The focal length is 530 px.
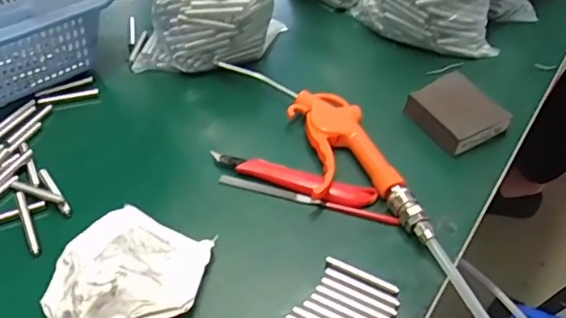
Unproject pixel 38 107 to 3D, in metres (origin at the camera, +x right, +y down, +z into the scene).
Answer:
(-0.247, -0.052, 0.538)

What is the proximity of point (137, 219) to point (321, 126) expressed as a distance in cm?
20.0

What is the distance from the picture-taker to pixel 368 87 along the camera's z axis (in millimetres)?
685

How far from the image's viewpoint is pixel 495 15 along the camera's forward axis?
2.234ft

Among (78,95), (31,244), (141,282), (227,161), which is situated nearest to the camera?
(141,282)

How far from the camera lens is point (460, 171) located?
53.2 cm

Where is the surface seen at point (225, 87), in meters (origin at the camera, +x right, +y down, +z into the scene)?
(-0.064, -0.079, 0.591)

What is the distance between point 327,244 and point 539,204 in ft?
4.082

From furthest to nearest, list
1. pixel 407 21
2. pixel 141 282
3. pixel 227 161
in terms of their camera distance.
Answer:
pixel 407 21 → pixel 227 161 → pixel 141 282

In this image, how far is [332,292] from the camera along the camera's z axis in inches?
15.66

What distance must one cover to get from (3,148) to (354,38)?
426 millimetres

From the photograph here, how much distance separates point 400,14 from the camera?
1.999 ft

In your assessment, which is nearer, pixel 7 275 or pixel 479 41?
pixel 7 275

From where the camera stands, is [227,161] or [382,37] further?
[382,37]

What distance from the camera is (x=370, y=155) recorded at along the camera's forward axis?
0.483 m

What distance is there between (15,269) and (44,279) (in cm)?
2.6

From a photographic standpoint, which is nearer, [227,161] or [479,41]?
[227,161]

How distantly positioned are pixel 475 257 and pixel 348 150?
3.697 ft

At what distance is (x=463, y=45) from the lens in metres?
0.623

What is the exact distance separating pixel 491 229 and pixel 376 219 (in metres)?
1.169

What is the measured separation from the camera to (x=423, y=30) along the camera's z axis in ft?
1.978

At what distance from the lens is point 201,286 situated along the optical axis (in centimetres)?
40.0

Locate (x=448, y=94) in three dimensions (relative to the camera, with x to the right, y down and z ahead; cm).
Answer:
(16.8, -6.5, 54.2)
